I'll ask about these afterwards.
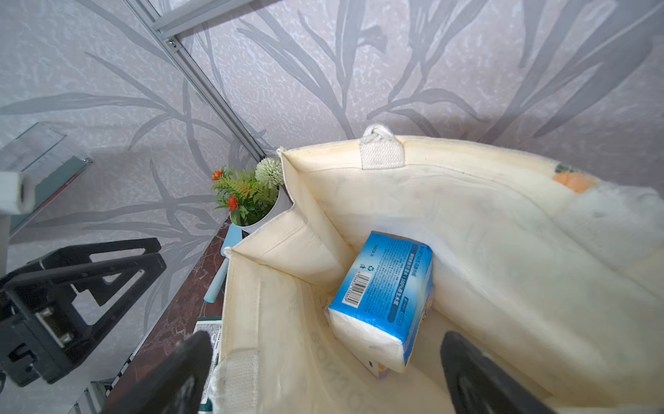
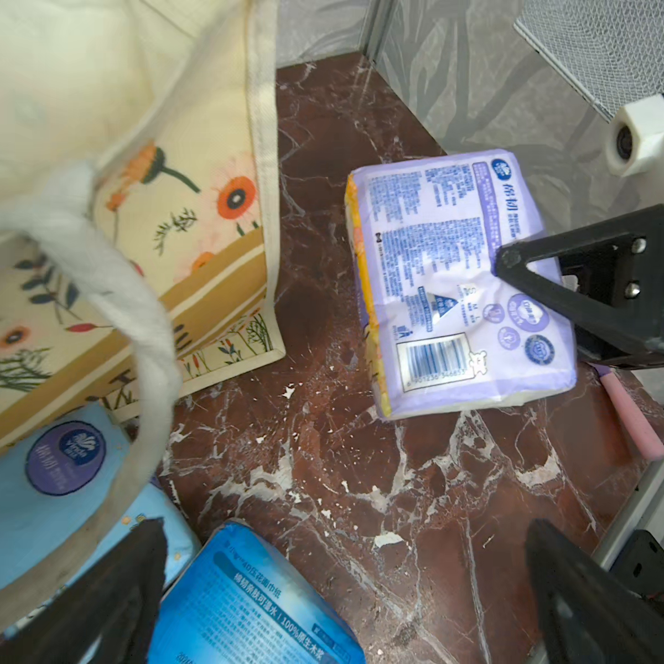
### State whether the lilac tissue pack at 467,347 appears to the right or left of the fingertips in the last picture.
Right.

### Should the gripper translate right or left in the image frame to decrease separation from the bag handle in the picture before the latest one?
Right.

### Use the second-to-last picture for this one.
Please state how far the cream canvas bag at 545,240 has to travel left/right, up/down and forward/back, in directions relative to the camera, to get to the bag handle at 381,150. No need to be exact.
Left 0.10 meters; up 0.07 meters; forward 0.04 meters.

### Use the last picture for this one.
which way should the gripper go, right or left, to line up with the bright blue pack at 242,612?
Left.

